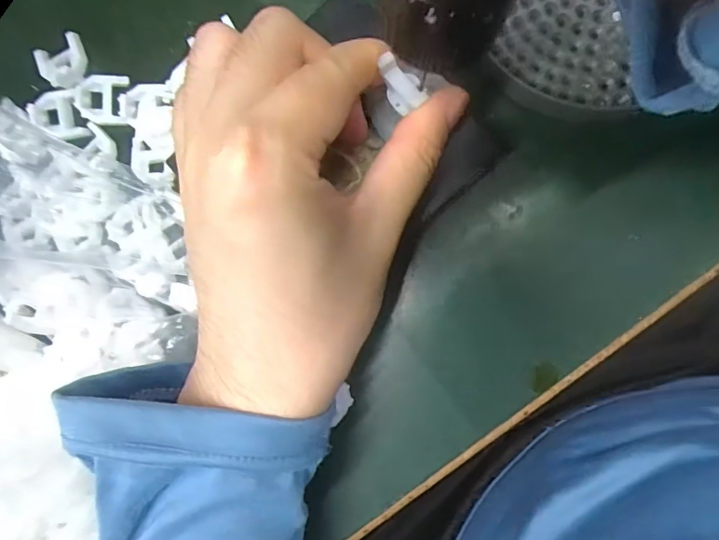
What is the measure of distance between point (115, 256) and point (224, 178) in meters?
0.130

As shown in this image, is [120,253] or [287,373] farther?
[120,253]

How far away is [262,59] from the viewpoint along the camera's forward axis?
0.505ft

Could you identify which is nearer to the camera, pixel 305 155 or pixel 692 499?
pixel 305 155

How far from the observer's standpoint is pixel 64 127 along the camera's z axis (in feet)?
0.788

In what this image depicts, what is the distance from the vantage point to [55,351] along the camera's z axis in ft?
0.724

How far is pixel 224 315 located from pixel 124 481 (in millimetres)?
64

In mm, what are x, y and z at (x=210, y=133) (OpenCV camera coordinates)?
(-41, -37, 142)

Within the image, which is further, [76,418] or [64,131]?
[64,131]

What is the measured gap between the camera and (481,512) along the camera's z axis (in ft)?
1.159

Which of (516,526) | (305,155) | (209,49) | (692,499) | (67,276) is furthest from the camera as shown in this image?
(516,526)

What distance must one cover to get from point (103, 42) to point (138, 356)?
15.0cm

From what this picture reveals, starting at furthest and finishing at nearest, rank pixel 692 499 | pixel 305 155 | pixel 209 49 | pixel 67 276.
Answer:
pixel 692 499 → pixel 67 276 → pixel 209 49 → pixel 305 155

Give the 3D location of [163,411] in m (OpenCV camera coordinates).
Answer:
(-0.063, 0.046, 0.166)

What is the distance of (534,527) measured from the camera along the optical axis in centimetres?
30.2

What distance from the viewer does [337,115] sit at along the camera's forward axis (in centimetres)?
15.1

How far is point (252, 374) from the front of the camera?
6.17 inches

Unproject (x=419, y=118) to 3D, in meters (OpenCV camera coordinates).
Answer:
(0.020, -0.050, 0.170)

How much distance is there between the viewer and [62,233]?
0.787 feet

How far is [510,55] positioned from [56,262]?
21.1 cm

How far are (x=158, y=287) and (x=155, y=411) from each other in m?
0.074

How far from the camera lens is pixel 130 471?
16.2 cm

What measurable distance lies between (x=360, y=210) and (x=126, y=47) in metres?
0.163
